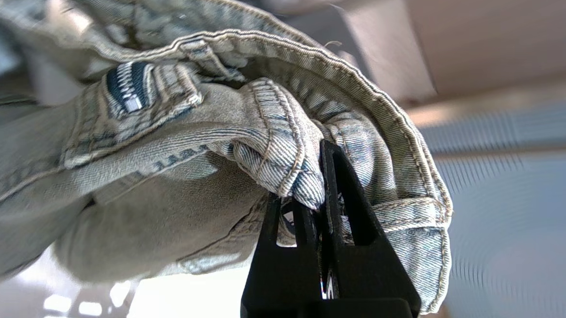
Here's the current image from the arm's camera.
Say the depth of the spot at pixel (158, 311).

622 millimetres

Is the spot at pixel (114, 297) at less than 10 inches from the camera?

no

